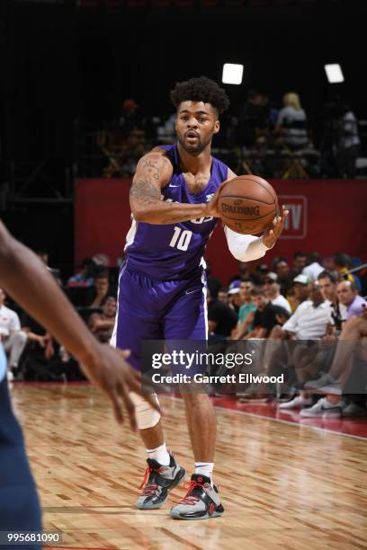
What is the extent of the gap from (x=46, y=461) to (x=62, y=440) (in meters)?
1.09

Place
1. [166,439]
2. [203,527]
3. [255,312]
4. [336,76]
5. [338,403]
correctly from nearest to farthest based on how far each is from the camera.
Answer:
[203,527] < [166,439] < [338,403] < [255,312] < [336,76]

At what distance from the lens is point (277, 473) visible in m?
5.74

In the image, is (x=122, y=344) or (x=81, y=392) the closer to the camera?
(x=122, y=344)

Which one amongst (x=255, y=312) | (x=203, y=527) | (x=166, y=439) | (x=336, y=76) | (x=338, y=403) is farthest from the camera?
(x=336, y=76)

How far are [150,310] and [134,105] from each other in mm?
11457

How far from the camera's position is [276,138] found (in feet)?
48.7

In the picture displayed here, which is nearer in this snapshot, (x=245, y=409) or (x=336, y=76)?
(x=245, y=409)

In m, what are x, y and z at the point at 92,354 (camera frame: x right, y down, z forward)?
(-0.17, 0.15, 1.73)

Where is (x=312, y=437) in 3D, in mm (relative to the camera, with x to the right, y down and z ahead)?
(1056, 1328, 7527)

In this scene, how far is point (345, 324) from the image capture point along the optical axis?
8.66 m

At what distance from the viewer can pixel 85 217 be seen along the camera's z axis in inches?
593

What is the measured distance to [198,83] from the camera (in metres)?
4.77

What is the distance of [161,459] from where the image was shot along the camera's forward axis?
483 cm

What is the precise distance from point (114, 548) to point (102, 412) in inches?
228

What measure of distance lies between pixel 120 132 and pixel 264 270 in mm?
3774

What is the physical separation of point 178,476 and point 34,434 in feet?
9.62

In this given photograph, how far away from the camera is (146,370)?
532cm

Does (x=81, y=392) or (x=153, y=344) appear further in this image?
(x=81, y=392)

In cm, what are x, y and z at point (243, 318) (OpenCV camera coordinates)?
(75, 55, 1155)

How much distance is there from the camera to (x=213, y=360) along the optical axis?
9297 millimetres

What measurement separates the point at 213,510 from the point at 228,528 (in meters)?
0.28

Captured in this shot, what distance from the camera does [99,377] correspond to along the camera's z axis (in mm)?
1720
